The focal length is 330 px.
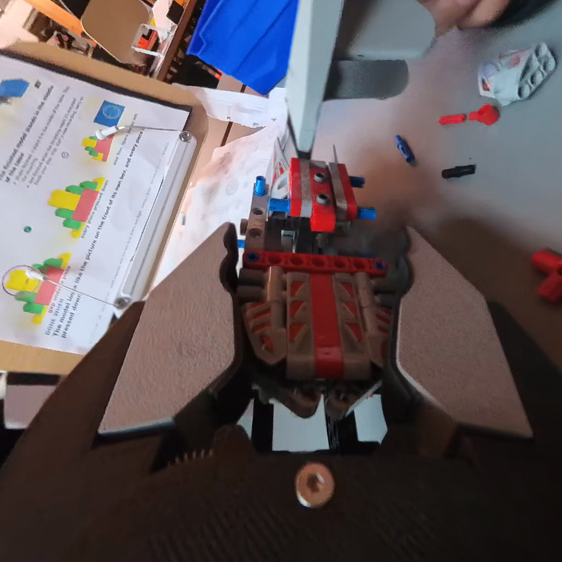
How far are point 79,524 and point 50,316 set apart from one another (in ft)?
1.094

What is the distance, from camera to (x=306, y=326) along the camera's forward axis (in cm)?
10.0

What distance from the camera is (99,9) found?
1534 millimetres

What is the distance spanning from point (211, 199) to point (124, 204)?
0.087 metres

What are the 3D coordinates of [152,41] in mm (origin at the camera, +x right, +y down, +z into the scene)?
(-674, -1285, 1750)

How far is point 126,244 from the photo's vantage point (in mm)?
350

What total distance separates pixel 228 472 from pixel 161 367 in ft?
0.101

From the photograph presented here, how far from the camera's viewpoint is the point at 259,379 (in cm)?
9.6

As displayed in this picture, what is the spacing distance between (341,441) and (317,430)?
0.083 metres

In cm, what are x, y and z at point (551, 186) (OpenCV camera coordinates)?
(11.5, -4.0, 12.4)

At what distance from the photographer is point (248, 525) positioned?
49 mm

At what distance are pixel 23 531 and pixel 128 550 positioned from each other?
1.9 cm

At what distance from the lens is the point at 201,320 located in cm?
8.8

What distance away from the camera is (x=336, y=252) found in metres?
0.130

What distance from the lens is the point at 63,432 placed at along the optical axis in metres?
0.068

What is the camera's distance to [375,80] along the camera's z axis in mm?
159

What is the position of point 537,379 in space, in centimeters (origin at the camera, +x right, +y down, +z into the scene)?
(5.5, 2.1, 6.5)

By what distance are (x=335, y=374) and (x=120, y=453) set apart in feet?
0.175
